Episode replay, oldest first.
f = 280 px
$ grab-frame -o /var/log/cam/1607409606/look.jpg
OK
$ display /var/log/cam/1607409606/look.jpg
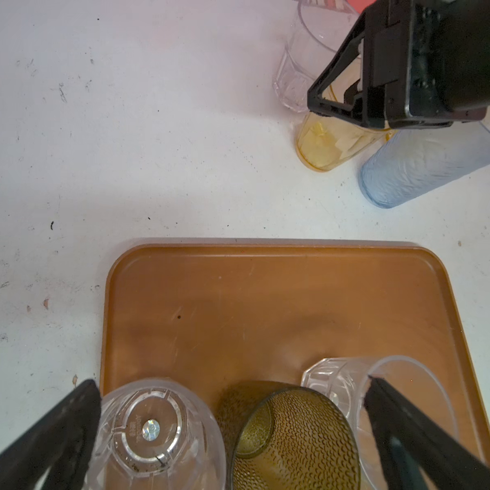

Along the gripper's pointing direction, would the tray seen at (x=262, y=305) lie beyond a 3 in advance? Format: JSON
{"estimate": true}
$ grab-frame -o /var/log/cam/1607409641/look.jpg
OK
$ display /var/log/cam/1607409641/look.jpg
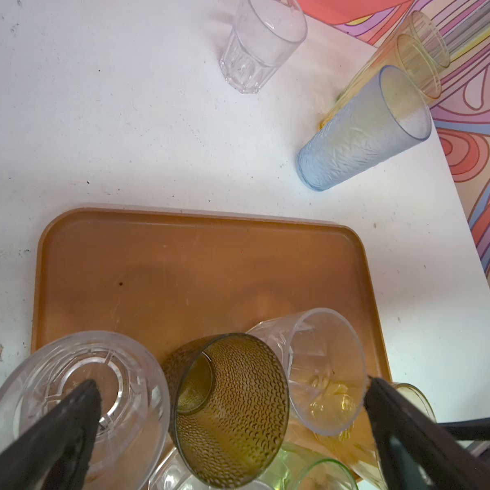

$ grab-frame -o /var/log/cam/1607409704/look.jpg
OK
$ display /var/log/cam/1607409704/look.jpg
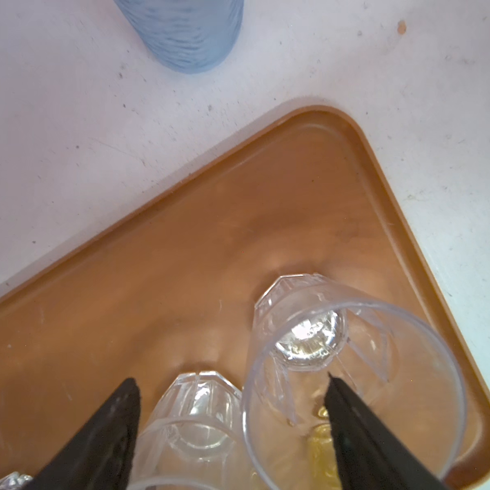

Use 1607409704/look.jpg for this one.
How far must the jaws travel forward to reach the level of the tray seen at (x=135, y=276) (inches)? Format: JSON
{"estimate_in": 4}
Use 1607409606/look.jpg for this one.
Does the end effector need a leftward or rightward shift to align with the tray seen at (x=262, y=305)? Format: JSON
{"estimate": "right"}
